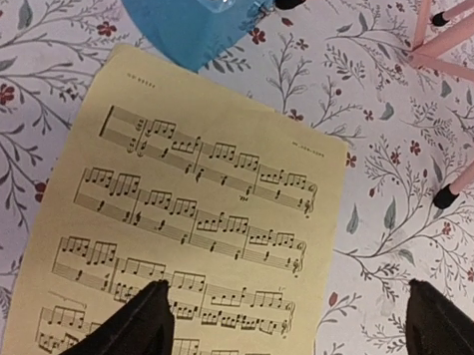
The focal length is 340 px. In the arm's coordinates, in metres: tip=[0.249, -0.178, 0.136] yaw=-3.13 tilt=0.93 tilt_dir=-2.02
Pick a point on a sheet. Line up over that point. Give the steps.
Sheet: at (186, 184)
Where the gripper would land: (184, 271)
Gap right in the image: about -0.001 m
Gap up in the image: about 0.059 m
Image right, in the arm's axes = (cos(yaw), sin(yaw)) = (cos(-3.13), sin(-3.13)) = (-1.000, -0.012)
Image up, in the arm's axes = (-sin(yaw), cos(yaw)) = (0.012, -1.000)
Move = gap right * image right + gap up * image up = -0.001 * (-1.000, -0.012) + 0.059 * (0.012, -1.000) = (0.002, -0.059) m
New position = tip + move = (0.249, -0.178) + (0.002, -0.059) = (0.251, -0.237) m
Distance to move = sqrt(0.002^2 + (-0.059)^2) = 0.059 m
Lined up before moving (within 0.02 m)? 0.059 >= 0.02, so no
